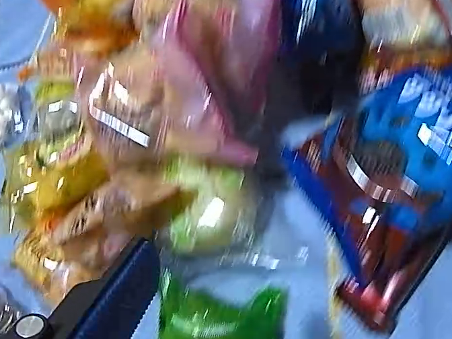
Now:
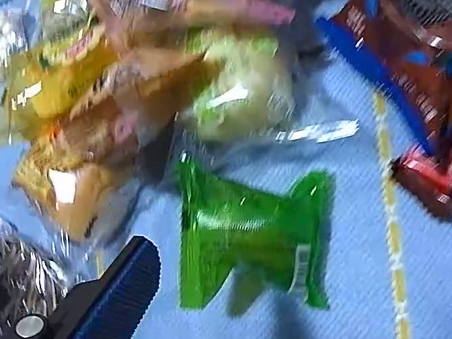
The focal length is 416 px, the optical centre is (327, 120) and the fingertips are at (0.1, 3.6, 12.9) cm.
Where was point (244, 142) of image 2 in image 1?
[213, 257]
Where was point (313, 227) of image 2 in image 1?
[268, 333]
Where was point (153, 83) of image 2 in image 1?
[137, 212]
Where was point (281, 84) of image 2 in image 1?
[244, 216]
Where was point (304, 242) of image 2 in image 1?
out of view
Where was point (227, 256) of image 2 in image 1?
out of view
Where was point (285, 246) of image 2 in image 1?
out of view
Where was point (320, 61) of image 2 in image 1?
[282, 185]
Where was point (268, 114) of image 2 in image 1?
[233, 241]
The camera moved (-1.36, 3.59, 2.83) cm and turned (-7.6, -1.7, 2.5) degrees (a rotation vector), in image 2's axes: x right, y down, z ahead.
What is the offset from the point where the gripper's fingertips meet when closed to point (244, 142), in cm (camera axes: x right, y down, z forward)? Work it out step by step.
In image 1: (213, 257)
Lens distortion: too large to triangulate
Estimated depth ≈ 17.6 cm
Right of the camera = (x - centre x) · depth / focal length = (244 - 327) · 17.6 / 416 = -3.5 cm
Down from the camera = (y - centre y) · depth / focal length = (142 - 120) · 17.6 / 416 = 0.9 cm
From the fingertips = (right, down, depth) - fingertips = (-3.5, 0.9, 17.6) - (0.1, 3.6, 12.9) = (-3.6, -2.7, 4.7) cm
Is that point where the fingertips would close? no
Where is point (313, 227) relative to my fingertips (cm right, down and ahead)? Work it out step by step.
In image 1: (268, 333)
Lens distortion: too large to triangulate
Estimated depth ≈ 16.7 cm
Right of the camera = (x - centre x) · depth / focal length = (313 - 327) · 16.7 / 416 = -0.6 cm
Down from the camera = (y - centre y) · depth / focal length = (227 - 120) · 16.7 / 416 = 4.3 cm
From the fingertips = (right, down, depth) - fingertips = (-0.6, 4.3, 16.7) - (0.1, 3.6, 12.9) = (-0.7, 0.7, 3.8) cm
Is that point where the fingertips would close? no
